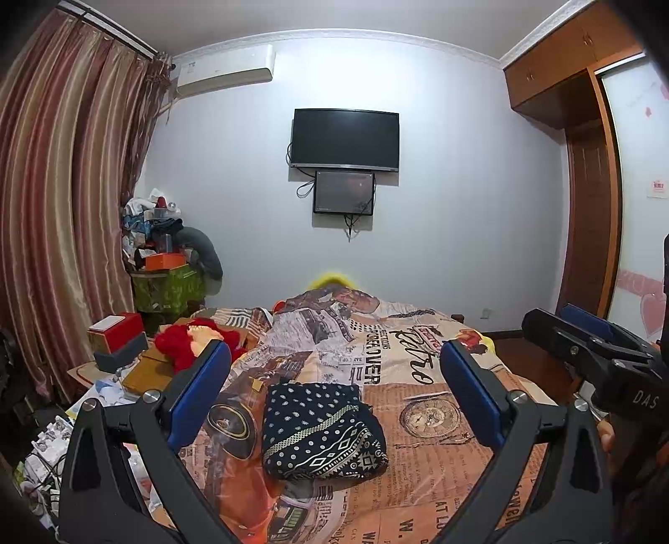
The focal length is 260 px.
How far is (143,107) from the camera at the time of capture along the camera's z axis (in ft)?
4.381

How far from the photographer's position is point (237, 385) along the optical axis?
509mm

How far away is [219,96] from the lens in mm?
1582

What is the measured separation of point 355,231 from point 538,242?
166.7 centimetres

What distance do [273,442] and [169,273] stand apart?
56.08 inches

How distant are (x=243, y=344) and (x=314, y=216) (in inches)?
42.65

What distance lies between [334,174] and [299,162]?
25.6 cm

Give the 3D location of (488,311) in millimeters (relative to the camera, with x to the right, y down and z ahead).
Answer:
(1302, 354, 1894)

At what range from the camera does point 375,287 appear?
1867 mm

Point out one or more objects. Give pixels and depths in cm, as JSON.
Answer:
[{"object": "bed", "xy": [439, 418], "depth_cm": 44.5}, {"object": "folded navy garment", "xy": [324, 431], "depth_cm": 38.2}]

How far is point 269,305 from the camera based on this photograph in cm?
190.4

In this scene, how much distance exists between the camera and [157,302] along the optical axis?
4.647 feet

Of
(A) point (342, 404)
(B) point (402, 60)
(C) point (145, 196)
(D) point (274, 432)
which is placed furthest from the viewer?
(C) point (145, 196)

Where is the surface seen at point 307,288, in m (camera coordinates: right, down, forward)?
(-0.199, 0.142, 1.877)

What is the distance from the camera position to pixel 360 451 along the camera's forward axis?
341mm

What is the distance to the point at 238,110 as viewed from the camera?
1609 mm

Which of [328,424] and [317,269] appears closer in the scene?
[328,424]

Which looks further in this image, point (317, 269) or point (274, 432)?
point (317, 269)
